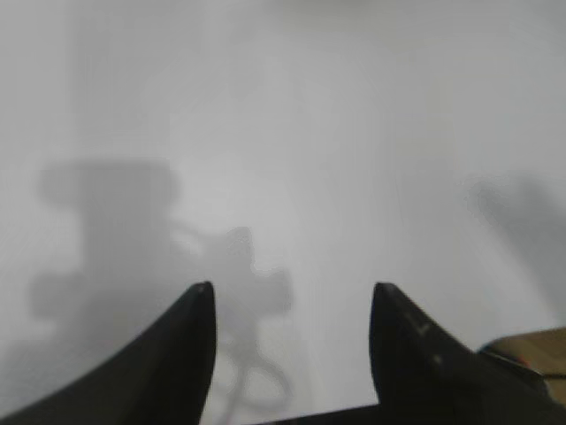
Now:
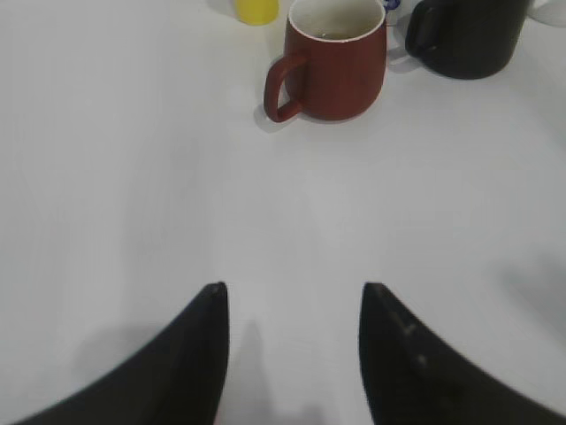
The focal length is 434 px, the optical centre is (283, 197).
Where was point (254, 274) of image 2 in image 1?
[210, 169]
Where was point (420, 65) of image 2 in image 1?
out of view
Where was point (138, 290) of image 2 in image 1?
[77, 177]
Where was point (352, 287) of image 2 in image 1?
[314, 193]
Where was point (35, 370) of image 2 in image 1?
out of view
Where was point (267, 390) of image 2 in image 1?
[217, 292]
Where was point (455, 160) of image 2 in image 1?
[447, 55]
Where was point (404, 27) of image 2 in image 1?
out of view
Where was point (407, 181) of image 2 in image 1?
[390, 75]
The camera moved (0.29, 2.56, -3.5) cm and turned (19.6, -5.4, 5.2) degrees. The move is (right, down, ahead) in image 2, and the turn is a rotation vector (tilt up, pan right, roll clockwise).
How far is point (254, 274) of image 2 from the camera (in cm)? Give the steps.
In image 1: (210, 169)
Lens distortion: small
Without the rotation = (210, 169) rotated by (-19.6, 5.4, -5.2) degrees = (254, 325)
Disparity in y = 325 - 274 = 51 px
Pixels from centre = 325 - 197 = 128 px
Depth = (focal length × move down - pixels from centre × move ahead) / disparity = (434 × 2.56 - 128 × (-3.5)) / 51 = (1111.04 - (-448)) / 51 = 1559.04 / 51 = 30.6 cm
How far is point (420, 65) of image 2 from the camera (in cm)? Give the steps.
In image 1: out of view, so can't triangulate
Depth ≈ 42.7 cm
